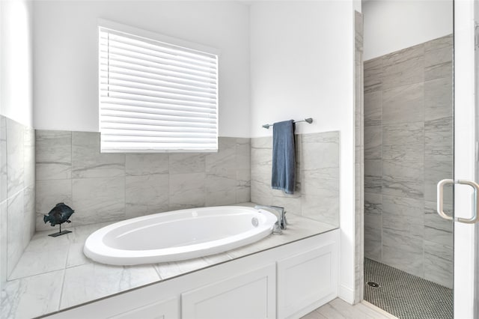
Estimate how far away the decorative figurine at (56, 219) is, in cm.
180.0
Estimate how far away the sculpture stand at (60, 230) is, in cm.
185.7
